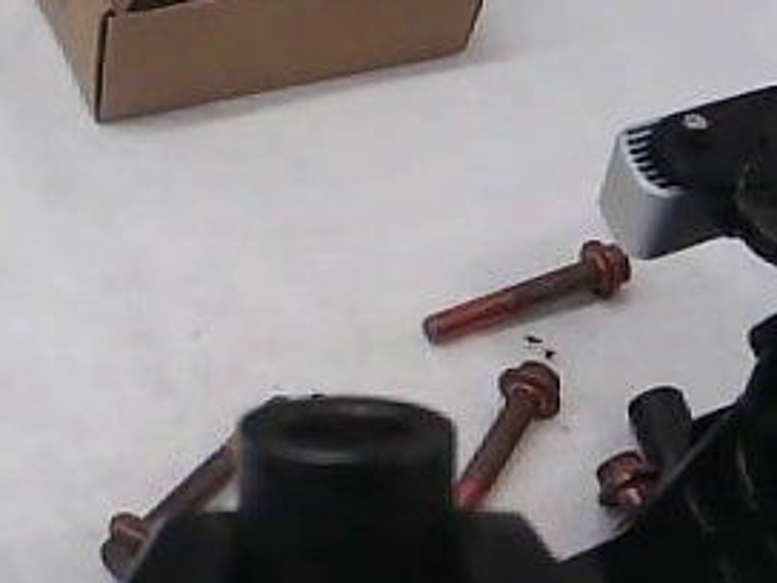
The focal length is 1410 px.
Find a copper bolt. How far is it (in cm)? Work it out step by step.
Pixel: (529, 390)
Edge pixels: (486, 495), (541, 363)
Apparent size = √((541 − 486)² + (495 − 363)²) = 143 px
Real size ≈ 4.4 cm
Distance from the camera = focal length × real size / apparent size = 1410 × 4.4 / 143 = 43.4 cm
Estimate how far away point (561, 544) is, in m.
0.402
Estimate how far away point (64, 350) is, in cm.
41.6
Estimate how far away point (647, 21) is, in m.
0.567
